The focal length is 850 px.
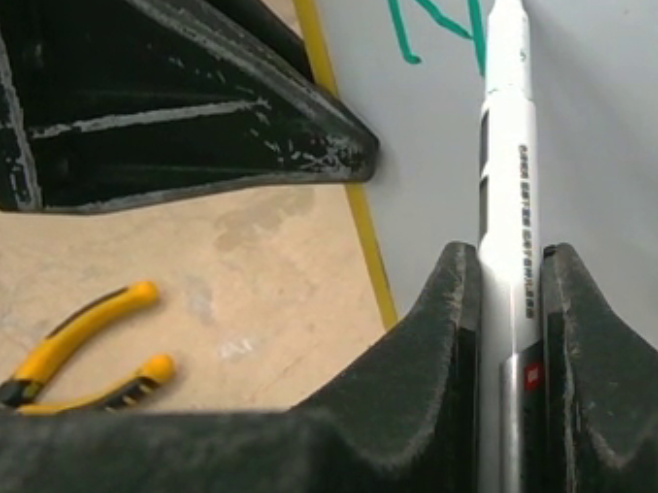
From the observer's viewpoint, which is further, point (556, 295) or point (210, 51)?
point (210, 51)

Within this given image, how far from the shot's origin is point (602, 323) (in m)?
0.11

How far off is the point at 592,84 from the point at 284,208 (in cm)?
30.9

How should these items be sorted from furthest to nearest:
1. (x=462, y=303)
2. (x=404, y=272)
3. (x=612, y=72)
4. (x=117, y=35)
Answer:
1. (x=404, y=272)
2. (x=117, y=35)
3. (x=612, y=72)
4. (x=462, y=303)

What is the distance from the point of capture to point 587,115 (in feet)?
0.58

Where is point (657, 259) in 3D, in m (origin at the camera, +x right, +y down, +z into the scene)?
(0.079, 0.004, 0.193)

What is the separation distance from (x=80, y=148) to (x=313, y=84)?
5.6cm

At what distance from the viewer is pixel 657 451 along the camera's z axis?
0.122 ft

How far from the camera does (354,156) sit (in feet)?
0.72

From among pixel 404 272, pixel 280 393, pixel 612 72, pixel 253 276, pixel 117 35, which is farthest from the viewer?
pixel 253 276

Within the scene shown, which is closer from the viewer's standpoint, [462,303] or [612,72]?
[462,303]

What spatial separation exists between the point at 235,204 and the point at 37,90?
28.3cm

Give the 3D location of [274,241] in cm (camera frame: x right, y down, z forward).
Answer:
(-2.6, -0.3, 46.1)

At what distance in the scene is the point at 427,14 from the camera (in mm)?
183

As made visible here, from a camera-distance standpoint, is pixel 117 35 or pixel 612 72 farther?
pixel 117 35

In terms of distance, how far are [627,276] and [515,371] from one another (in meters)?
0.10

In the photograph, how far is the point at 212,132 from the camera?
21.6 cm

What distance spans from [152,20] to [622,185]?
4.38 inches

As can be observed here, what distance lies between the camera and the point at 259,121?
21.3 centimetres

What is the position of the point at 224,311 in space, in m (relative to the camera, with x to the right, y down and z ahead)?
(-0.050, 0.032, 0.452)

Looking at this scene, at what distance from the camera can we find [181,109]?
21.0 centimetres

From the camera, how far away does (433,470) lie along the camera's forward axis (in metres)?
0.07

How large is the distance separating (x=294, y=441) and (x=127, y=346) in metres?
0.44
